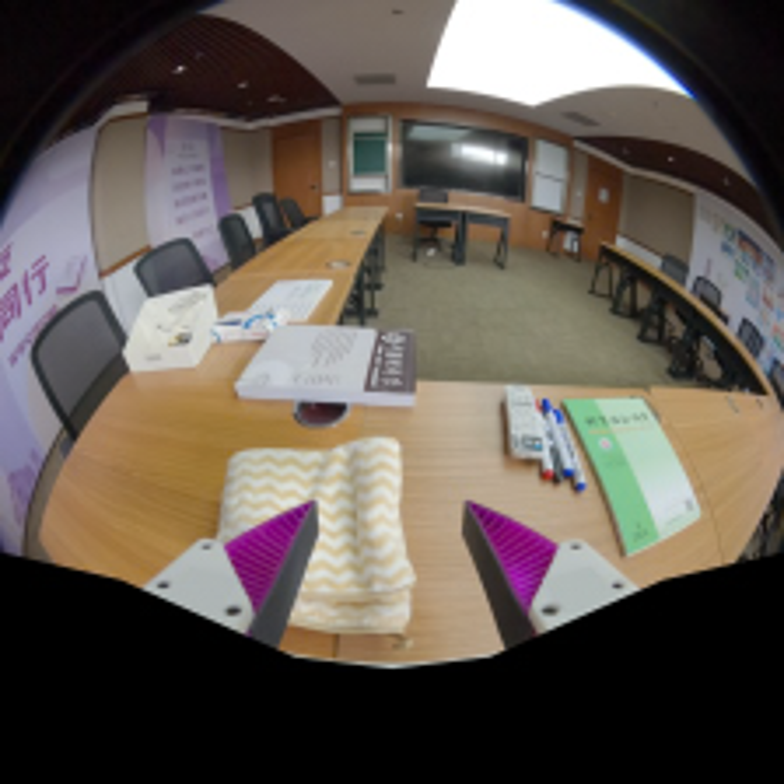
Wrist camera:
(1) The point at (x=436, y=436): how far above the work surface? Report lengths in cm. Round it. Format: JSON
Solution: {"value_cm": 0}
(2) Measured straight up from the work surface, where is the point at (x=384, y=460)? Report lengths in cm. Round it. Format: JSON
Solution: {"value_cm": 8}
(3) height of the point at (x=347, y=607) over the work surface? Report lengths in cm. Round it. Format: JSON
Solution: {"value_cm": 3}
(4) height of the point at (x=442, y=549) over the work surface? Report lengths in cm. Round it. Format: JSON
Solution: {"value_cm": 0}
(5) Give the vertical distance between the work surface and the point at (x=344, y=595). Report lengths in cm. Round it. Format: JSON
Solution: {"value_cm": 4}
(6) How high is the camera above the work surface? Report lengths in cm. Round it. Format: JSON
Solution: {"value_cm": 30}
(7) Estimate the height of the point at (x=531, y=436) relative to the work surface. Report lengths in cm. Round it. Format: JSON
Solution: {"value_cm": 3}
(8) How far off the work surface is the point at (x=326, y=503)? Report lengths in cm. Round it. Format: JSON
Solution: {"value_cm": 5}
